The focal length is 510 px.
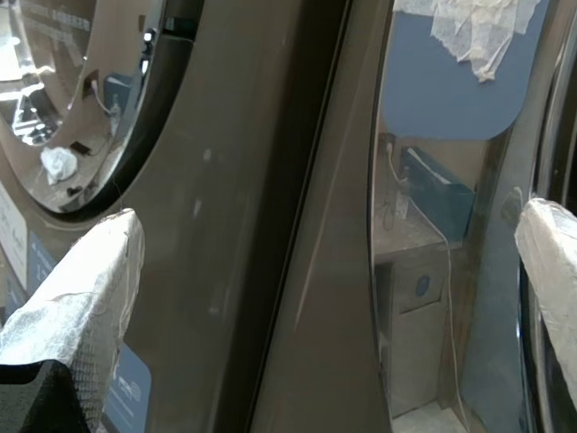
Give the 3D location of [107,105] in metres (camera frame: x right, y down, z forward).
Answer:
(-0.137, -0.083, 0.394)

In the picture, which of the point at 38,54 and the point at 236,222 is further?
the point at 38,54

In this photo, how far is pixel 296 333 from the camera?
0.828 ft

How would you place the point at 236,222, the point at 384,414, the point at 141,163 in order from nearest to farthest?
1. the point at 384,414
2. the point at 236,222
3. the point at 141,163

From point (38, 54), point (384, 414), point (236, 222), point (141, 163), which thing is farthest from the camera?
point (38, 54)

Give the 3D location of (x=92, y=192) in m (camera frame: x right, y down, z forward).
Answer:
(-0.166, -0.020, 0.439)

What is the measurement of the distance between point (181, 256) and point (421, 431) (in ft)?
0.70

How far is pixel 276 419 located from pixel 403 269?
11.8 cm

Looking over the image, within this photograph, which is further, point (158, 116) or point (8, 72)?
point (8, 72)

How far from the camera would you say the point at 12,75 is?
1.990 feet

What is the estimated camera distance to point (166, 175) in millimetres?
362

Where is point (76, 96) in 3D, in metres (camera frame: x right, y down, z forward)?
(-0.172, -0.096, 0.423)

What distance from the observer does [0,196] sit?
27.27 inches

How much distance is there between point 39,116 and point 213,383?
13.67 inches

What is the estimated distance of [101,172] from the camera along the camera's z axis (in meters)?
0.42

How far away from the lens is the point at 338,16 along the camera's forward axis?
29.9 cm

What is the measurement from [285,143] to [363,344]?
0.486 ft

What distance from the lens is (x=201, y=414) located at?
389mm

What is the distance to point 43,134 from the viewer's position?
51.6 cm

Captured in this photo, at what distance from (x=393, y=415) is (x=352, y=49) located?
0.518 feet

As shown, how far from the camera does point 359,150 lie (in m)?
0.22

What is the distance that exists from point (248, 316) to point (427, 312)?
182mm

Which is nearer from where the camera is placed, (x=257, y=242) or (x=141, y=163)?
(x=257, y=242)
